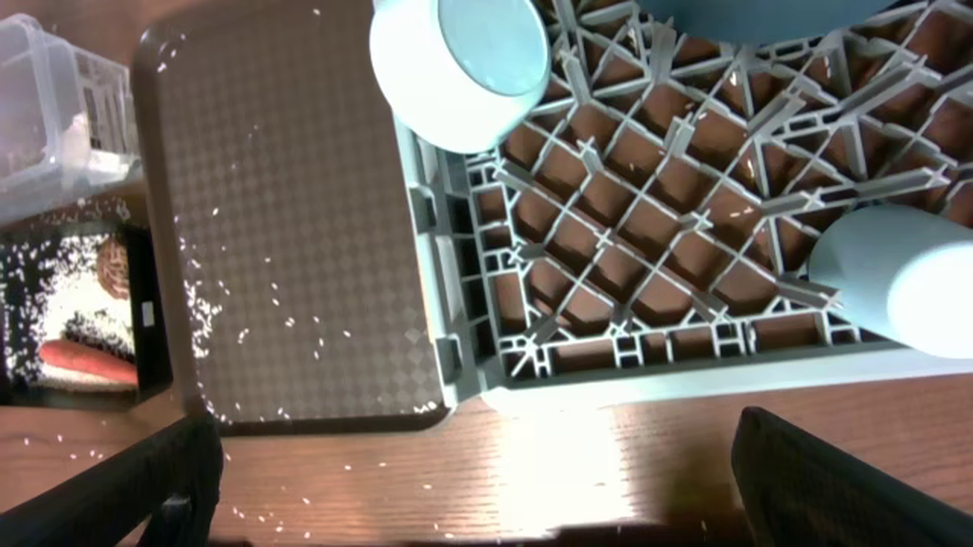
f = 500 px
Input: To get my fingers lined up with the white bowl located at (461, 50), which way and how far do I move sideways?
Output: 1.3 cm to the left, approximately.
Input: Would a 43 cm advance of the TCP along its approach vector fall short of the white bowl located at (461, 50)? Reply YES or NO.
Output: NO
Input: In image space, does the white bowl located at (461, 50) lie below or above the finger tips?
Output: The white bowl located at (461, 50) appears above the finger tips in the 2D image.
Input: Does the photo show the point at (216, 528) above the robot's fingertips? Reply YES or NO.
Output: NO.
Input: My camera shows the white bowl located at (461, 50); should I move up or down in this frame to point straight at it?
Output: Up, in the camera frame.
